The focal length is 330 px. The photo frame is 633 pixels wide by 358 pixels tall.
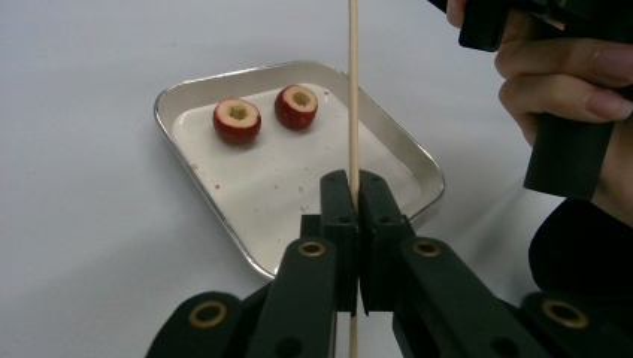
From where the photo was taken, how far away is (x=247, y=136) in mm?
197

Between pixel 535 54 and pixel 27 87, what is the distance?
26.4 cm

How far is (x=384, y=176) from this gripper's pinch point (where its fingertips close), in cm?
12.1

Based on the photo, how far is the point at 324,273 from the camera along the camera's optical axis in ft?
0.206

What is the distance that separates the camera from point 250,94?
0.238 meters

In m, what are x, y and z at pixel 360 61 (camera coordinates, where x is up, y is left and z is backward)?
(0.118, -0.044, -0.326)

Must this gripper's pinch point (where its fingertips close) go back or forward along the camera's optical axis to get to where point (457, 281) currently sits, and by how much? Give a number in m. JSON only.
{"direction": "back", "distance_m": 0.054}

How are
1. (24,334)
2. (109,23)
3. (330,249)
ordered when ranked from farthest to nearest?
(109,23)
(24,334)
(330,249)

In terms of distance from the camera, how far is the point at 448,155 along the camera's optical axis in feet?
0.888

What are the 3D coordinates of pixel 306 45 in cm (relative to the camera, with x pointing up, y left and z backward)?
(13.0, 1.0, -31.5)

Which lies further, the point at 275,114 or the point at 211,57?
the point at 211,57

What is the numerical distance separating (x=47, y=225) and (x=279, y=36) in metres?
0.243

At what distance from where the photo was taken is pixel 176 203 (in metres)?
0.172

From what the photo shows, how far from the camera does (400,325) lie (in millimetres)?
71

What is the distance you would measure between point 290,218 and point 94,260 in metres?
0.094

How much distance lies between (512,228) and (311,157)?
15.8 cm

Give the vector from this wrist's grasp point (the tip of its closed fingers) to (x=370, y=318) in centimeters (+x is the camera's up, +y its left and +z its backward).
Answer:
(-6.3, -1.8, -5.1)

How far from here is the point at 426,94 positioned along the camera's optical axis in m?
0.324

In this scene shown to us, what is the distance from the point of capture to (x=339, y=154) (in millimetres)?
228

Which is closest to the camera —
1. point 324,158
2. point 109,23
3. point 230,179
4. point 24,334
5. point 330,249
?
point 330,249

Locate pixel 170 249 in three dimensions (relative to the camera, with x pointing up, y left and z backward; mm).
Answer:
(-34, 70, -156)

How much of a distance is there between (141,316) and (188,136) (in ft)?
0.346

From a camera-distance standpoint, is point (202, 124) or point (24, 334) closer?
point (24, 334)

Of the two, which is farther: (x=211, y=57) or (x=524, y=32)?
(x=211, y=57)

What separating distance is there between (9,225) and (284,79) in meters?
0.185

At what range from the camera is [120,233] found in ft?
0.503

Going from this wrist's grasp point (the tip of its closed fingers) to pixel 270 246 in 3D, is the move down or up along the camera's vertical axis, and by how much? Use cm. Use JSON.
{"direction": "down", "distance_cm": 2.8}
